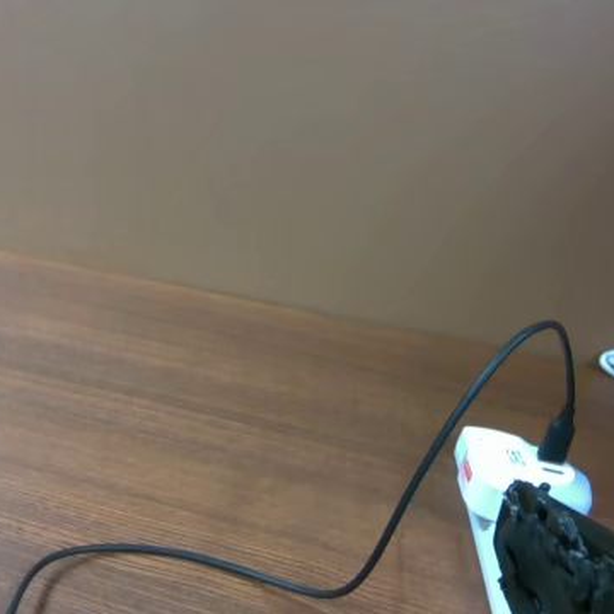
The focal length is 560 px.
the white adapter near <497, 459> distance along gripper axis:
0.192m
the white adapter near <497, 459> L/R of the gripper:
right
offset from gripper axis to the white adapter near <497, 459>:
right 0.158m, then down 0.150m
